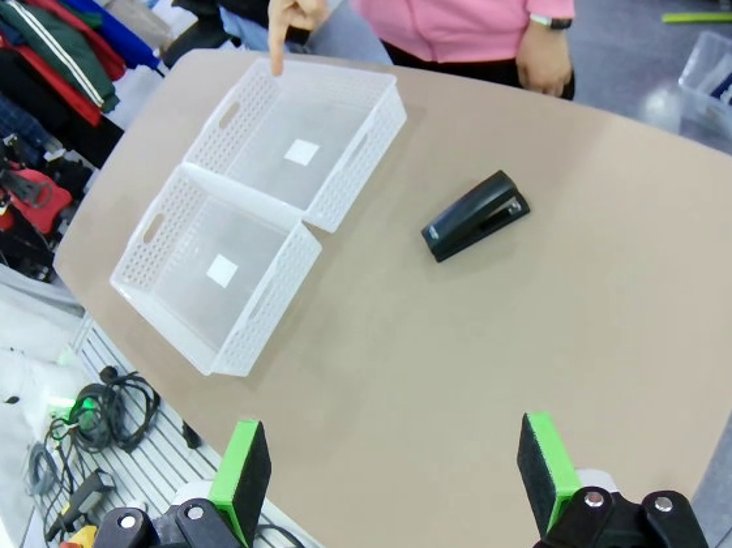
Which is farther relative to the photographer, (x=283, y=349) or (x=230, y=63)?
(x=230, y=63)

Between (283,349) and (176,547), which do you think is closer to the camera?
(176,547)

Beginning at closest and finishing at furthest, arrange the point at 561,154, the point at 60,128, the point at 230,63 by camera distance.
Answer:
the point at 561,154, the point at 230,63, the point at 60,128

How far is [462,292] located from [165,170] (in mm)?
629

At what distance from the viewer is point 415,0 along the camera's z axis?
624 mm

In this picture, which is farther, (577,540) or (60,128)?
(60,128)

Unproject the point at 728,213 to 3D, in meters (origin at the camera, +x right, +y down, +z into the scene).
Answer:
(0.385, -0.070, 0.398)

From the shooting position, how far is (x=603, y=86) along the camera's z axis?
152.5 cm

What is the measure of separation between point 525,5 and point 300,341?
0.551m

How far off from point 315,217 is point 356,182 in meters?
0.079

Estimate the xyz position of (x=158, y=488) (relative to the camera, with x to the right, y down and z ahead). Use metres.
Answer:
(-0.382, 0.385, 0.745)

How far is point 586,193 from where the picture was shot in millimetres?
479

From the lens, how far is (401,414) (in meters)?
0.478

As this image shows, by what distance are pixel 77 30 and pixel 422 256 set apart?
5.803 ft

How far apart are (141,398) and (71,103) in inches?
54.12

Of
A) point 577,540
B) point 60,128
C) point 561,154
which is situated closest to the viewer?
point 577,540

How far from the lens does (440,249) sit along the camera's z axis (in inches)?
19.85

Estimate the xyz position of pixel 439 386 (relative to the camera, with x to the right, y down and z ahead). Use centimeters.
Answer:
(7.4, 11.5, 47.2)

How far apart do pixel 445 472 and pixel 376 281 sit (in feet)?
0.754

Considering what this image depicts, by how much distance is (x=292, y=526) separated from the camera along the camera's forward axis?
620mm

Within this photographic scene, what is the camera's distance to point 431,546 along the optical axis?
0.412m

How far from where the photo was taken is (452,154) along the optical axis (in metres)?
0.571

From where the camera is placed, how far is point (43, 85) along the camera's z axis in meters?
1.466
